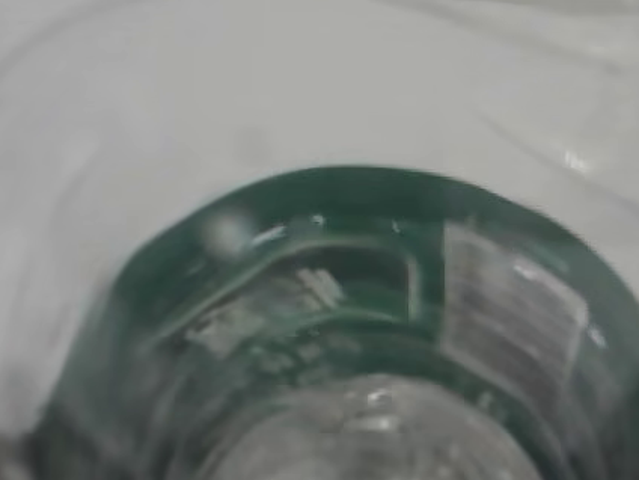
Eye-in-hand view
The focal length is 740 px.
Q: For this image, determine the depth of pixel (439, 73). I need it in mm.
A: 292 millimetres.
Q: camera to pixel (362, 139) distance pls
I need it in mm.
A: 256 millimetres.
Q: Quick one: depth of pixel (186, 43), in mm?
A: 318 millimetres.
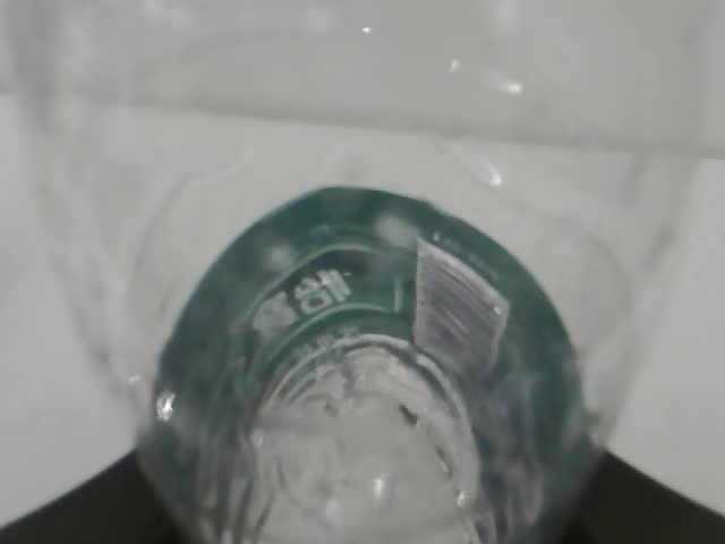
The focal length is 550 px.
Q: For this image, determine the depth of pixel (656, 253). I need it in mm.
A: 356 millimetres.
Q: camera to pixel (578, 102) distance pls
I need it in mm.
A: 440 millimetres.
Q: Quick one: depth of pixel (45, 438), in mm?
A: 275 millimetres.
